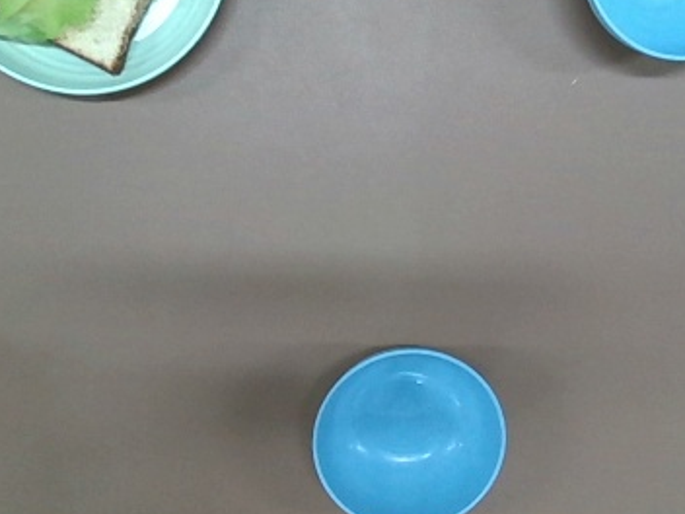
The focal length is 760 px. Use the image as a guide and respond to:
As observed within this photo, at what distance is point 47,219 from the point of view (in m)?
0.54

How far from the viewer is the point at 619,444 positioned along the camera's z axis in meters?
0.58

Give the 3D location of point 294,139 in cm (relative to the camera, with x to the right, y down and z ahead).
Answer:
(-3.3, -8.3, 53.6)

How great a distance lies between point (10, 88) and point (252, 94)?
16.6cm

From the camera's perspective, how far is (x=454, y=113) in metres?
0.53

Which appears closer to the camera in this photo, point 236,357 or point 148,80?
point 148,80

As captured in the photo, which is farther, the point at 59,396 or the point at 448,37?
the point at 59,396

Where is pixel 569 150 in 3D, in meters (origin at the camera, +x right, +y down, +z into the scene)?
(0.164, -0.077, 0.539)

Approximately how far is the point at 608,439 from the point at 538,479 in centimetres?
6.3

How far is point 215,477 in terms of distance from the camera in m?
0.58

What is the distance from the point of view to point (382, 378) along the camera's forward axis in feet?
1.82

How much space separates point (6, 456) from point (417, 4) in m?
0.45

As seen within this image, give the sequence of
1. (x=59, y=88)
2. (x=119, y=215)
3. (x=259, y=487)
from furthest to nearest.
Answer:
(x=259, y=487) > (x=119, y=215) > (x=59, y=88)

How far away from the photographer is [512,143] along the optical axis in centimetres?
53.8

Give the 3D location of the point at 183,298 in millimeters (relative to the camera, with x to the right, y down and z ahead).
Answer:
(-115, 30, 554)

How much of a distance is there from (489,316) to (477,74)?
17.6cm

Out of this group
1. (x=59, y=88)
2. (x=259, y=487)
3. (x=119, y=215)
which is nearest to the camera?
(x=59, y=88)

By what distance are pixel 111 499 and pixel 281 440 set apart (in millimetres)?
137

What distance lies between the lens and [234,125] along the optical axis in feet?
1.75

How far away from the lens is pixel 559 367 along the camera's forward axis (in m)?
0.57

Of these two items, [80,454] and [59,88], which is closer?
[59,88]

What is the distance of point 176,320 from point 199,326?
0.02 meters

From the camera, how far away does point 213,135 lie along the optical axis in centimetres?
53.5
